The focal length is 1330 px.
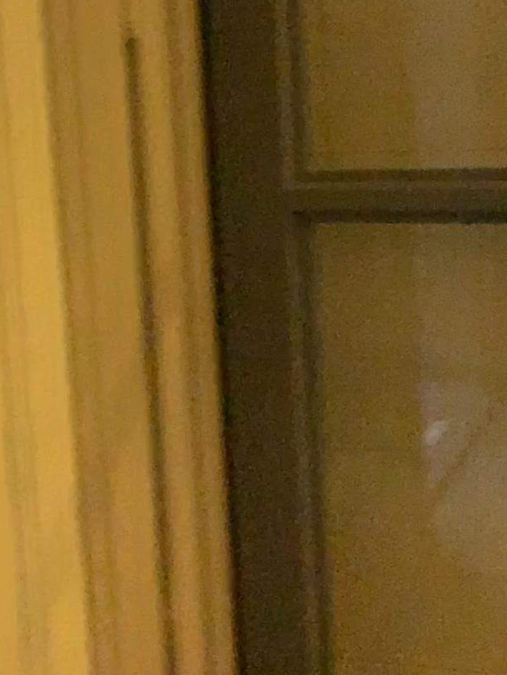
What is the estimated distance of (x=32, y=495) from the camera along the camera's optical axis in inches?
68.7

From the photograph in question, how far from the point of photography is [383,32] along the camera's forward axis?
2.13 m

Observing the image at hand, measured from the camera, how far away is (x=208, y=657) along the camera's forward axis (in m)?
2.24

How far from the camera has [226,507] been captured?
2.19 m

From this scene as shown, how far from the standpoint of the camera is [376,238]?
2.21 metres

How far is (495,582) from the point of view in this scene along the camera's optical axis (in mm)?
2348

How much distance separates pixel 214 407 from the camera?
2.13 m

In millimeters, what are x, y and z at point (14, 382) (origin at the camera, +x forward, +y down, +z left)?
(1684, 58, 303)

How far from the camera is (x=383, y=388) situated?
2.27 m

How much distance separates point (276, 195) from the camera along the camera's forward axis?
2.10 m
